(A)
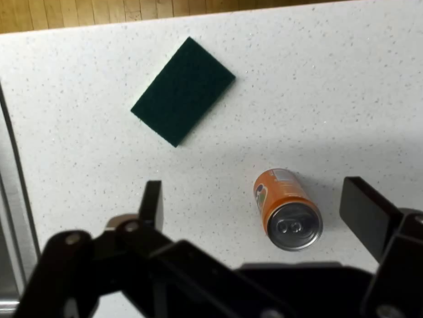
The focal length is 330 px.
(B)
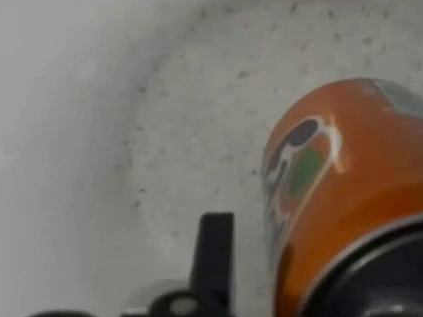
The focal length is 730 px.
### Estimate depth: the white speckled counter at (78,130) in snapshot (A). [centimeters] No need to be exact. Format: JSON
{"answer_cm": 41}

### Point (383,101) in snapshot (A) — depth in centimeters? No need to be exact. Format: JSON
{"answer_cm": 40}

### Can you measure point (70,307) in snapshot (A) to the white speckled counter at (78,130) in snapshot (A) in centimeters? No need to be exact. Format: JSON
{"answer_cm": 37}

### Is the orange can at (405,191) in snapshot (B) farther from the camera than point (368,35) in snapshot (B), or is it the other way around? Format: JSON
{"answer": "point (368,35) in snapshot (B)"}

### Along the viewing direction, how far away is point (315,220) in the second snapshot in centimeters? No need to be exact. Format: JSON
{"answer_cm": 14}

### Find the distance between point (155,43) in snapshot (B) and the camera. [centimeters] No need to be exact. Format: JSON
{"answer_cm": 21}

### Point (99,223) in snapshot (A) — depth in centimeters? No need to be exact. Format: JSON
{"answer_cm": 45}

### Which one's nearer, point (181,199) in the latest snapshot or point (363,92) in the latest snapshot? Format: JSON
{"answer": "point (363,92) in the latest snapshot"}

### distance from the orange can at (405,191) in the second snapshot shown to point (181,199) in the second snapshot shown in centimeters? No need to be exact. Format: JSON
{"answer_cm": 11}

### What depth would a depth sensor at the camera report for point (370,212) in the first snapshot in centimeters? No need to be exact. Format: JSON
{"answer_cm": 14}

